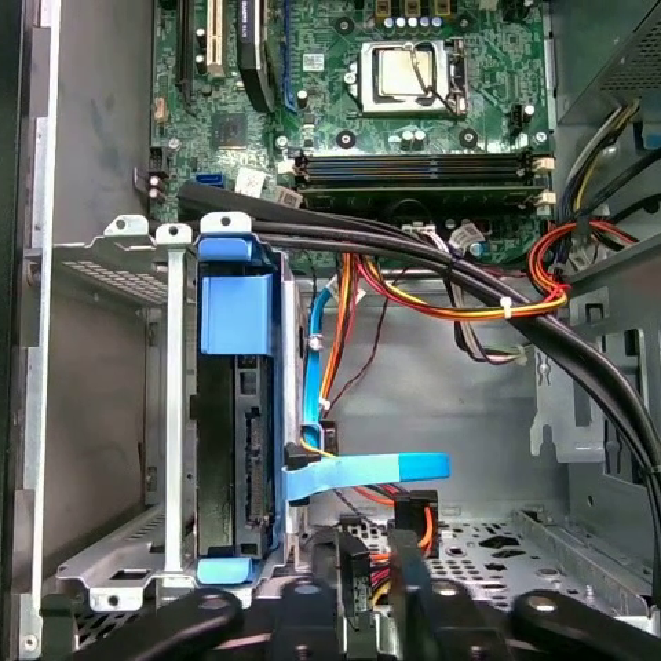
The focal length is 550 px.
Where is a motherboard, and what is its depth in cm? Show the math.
Location: (393, 110)
Edge pixels: (153, 132), (550, 132)
Apparent size = 550 − 153 = 397 px
Real size ≈ 24.3 cm
Depth = focal length × real size ÷ apparent size = 550 × 24.3 ÷ 397 = 33.7 cm
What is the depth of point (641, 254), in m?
0.233
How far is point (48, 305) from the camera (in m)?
0.175
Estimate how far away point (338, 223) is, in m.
0.260
